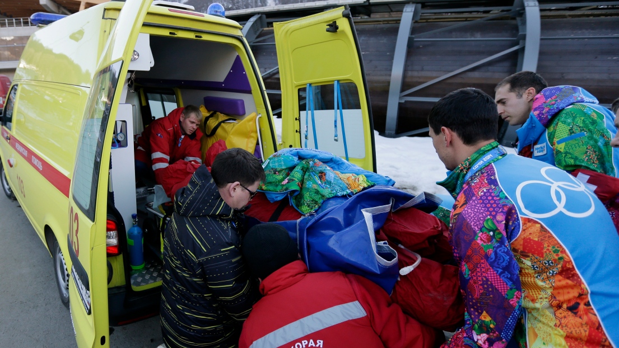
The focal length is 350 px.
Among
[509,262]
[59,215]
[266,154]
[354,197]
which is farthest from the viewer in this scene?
[266,154]

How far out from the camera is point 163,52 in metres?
4.62

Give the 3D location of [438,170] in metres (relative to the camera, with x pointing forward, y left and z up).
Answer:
(6.49, -2.37, 0.06)

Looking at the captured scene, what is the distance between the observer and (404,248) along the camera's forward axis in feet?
5.32

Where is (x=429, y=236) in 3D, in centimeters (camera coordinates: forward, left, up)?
(164, -56, -29)

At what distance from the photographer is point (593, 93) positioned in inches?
267

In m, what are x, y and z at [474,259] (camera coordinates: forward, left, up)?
(1.22, -0.57, -0.30)

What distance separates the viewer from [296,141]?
4184 millimetres

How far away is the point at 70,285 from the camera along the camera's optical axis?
240 cm

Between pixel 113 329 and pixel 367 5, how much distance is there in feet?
27.1

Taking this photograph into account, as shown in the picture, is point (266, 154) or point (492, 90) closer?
point (266, 154)

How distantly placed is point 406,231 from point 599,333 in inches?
29.1

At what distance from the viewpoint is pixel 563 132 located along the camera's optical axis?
230cm

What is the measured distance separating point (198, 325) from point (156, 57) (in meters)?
4.02

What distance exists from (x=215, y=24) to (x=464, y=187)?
2643 mm

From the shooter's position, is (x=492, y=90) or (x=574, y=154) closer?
(x=574, y=154)

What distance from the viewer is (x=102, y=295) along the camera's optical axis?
199cm

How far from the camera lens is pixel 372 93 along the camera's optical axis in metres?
8.15

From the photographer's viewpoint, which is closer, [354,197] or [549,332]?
[549,332]

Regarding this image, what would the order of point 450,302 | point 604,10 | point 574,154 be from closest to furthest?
point 450,302 < point 574,154 < point 604,10

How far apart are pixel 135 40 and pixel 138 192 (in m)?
1.95

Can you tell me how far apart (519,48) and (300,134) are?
560 cm

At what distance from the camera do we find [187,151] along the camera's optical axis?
412cm
